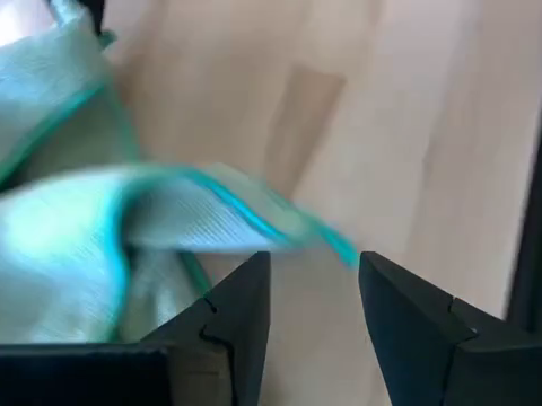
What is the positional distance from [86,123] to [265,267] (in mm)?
142

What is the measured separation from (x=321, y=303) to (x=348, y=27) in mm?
152

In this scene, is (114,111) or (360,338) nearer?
(360,338)

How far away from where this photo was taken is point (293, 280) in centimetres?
17.8

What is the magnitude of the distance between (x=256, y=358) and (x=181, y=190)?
8.4cm

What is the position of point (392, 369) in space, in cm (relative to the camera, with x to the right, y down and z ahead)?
(2.8, 3.8, 8.1)

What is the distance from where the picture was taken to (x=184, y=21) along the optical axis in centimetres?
21.4

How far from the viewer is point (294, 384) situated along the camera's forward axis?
0.168 meters

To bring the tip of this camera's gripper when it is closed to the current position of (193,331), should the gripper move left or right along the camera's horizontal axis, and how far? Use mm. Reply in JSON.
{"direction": "left", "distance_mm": 28}

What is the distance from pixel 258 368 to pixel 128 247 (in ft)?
0.324

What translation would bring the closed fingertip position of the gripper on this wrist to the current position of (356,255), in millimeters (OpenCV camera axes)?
(27, 6, 69)

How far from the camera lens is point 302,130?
0.635 ft

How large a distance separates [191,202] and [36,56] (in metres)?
0.097

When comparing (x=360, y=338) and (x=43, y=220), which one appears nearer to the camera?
(x=43, y=220)

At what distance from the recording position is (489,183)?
0.586 ft

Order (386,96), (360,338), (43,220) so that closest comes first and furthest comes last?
(43,220) → (360,338) → (386,96)

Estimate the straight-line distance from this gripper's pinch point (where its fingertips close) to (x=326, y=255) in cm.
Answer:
7.1

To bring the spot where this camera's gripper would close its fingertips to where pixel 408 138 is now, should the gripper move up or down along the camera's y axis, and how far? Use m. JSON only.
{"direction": "up", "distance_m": 0.054}

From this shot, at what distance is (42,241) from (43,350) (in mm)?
132

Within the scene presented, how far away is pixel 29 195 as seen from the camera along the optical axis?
0.494 feet

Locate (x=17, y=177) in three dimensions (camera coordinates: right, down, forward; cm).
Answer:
(-11.8, -1.2, 17.4)

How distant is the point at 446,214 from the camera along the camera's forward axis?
0.582ft

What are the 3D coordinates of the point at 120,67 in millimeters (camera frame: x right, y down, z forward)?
(-85, -77, 211)

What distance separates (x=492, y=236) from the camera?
17.3 cm

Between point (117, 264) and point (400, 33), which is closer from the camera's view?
point (117, 264)

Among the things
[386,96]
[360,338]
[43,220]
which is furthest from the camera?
[386,96]

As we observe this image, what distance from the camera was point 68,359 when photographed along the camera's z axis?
0.035m
